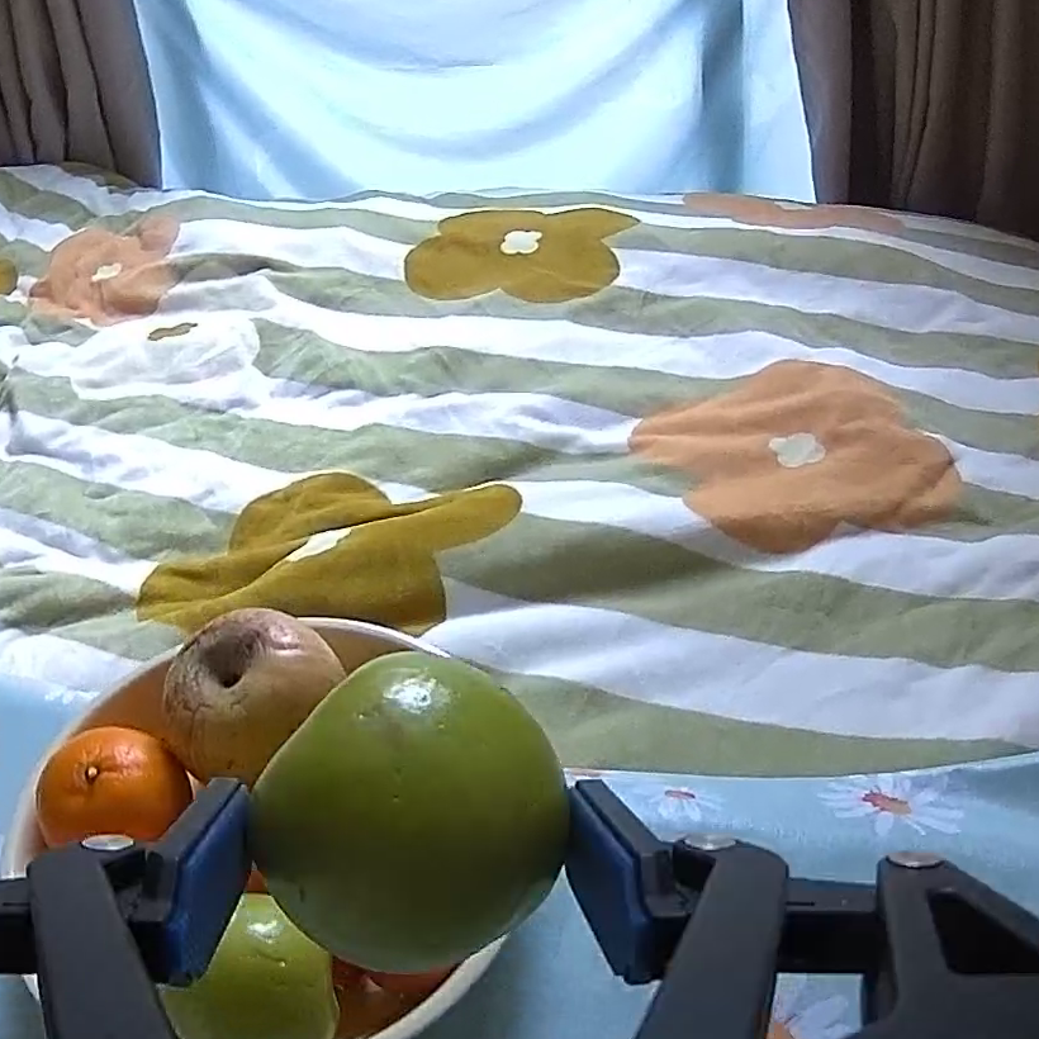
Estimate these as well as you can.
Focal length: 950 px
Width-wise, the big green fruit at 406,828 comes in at 0.045 meters.
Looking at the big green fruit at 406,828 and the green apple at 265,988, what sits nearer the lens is the big green fruit.
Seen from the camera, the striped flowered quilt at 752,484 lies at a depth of 0.720 meters.
